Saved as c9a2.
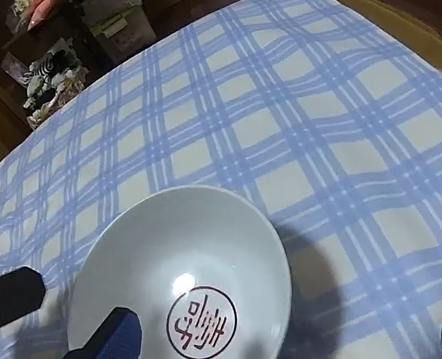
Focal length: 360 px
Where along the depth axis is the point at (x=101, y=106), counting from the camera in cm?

39.0 cm.

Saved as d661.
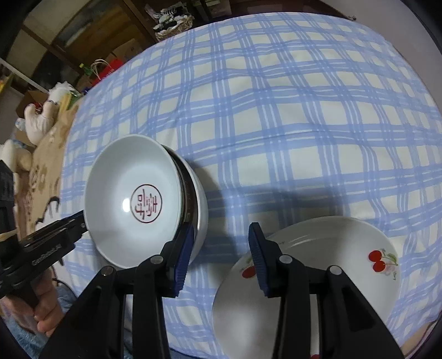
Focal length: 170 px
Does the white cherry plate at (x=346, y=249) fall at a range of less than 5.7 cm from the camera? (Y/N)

N.

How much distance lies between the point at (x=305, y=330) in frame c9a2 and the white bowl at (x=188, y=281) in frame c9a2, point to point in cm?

6.9 cm.

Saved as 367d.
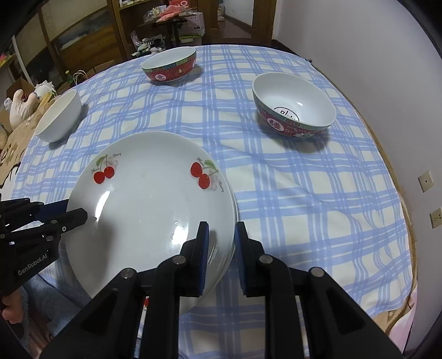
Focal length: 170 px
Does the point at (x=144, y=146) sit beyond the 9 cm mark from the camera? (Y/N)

Y.

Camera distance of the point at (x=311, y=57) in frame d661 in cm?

17.3 cm.

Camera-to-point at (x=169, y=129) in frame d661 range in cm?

20.0 cm.

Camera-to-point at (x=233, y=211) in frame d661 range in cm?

16.3 cm.

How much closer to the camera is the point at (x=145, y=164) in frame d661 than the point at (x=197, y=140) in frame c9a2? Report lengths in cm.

11.4 cm.

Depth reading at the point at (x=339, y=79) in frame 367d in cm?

84.7 cm.

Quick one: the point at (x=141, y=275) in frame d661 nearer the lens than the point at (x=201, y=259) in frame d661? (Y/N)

Y.

